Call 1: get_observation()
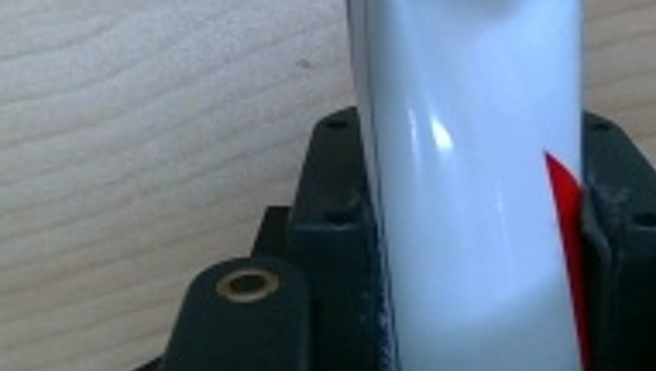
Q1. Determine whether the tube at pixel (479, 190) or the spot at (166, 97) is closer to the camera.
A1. tube at pixel (479, 190)

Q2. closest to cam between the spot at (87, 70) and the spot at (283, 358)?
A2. spot at (283, 358)

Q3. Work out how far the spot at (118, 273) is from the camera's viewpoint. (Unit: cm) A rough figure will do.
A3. 16

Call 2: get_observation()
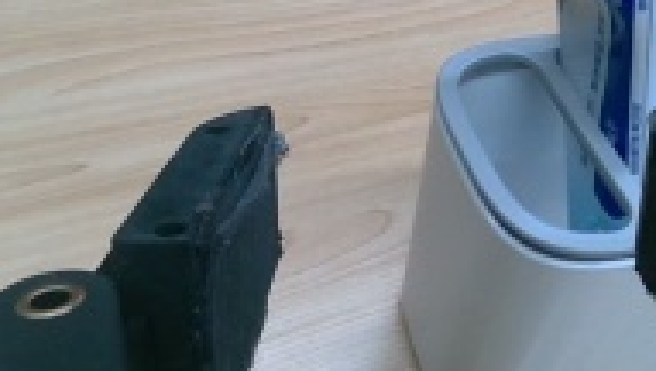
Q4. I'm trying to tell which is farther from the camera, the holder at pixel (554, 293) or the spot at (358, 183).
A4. spot at (358, 183)

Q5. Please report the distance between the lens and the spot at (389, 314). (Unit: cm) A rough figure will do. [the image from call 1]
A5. 8

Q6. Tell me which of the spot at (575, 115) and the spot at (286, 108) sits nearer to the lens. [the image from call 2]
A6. spot at (575, 115)

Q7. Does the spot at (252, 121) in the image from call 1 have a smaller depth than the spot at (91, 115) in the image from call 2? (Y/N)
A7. Y

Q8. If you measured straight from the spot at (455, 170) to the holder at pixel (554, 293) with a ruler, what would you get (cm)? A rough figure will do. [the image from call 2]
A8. 4

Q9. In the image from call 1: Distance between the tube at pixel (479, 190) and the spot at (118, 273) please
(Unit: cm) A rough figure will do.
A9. 10

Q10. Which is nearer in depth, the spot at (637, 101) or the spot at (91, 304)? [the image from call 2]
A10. spot at (91, 304)

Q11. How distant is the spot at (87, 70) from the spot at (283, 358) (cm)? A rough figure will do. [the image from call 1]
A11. 12

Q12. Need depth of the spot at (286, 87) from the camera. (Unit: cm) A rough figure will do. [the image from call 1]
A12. 16

